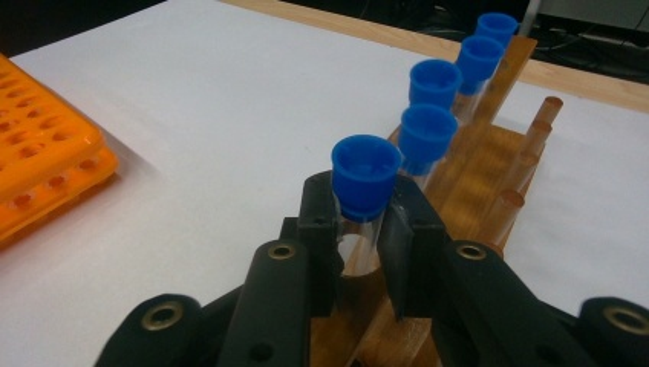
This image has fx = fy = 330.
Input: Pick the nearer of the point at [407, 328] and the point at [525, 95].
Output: The point at [407, 328]
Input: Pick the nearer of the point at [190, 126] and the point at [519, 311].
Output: The point at [519, 311]
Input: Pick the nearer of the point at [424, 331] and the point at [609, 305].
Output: The point at [609, 305]
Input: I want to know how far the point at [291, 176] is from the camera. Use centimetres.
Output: 25.7 cm
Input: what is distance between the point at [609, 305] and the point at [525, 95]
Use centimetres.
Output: 31.5 cm
